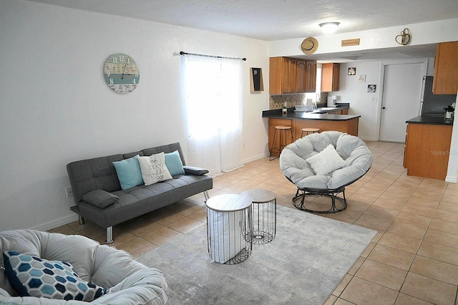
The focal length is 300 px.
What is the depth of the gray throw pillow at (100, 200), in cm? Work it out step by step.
Opposite edges: (82, 197), (119, 198)
Real size: about 39.4 cm
Apparent size = sqrt((119 - 82)^2 + (198 - 197)^2) = 37 px
Distance from the camera = focal length * real size / apparent size = 300 * 39.4 / 37 = 319.5 cm
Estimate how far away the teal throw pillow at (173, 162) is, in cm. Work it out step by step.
Opposite edges: (170, 152), (178, 175)
Real size: about 33.4 cm
Apparent size = sqrt((178 - 170)^2 + (175 - 152)^2) = 24 px
Distance from the camera = focal length * real size / apparent size = 300 * 33.4 / 24 = 417.5 cm
